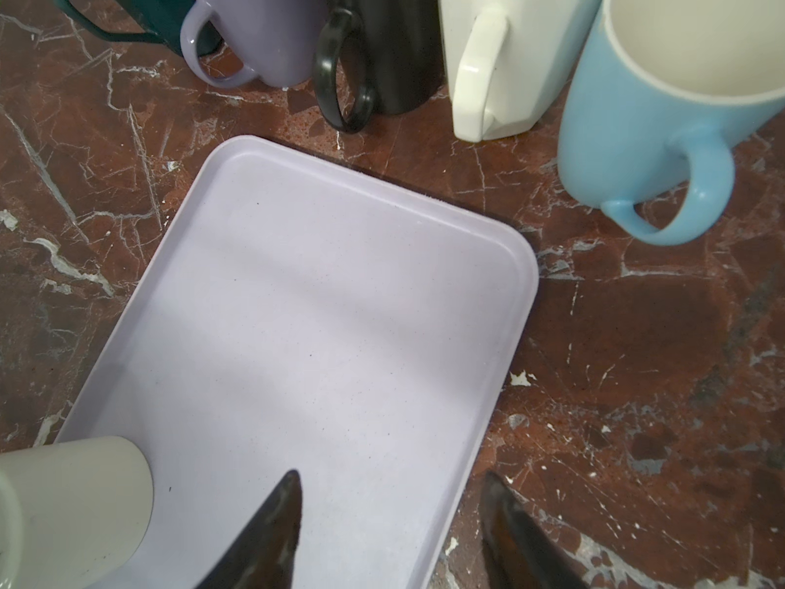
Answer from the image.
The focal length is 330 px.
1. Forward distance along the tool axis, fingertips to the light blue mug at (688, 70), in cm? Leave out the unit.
13.6
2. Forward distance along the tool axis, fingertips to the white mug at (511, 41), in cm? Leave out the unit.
12.7
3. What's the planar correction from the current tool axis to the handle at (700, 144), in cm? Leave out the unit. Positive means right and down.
(+11.7, -8.0)
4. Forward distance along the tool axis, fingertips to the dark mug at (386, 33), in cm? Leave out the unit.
18.5
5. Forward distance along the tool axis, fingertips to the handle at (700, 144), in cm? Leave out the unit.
7.4
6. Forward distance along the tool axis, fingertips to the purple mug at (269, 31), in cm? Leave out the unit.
23.1
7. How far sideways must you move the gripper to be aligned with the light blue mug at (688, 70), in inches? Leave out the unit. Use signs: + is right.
+5.9
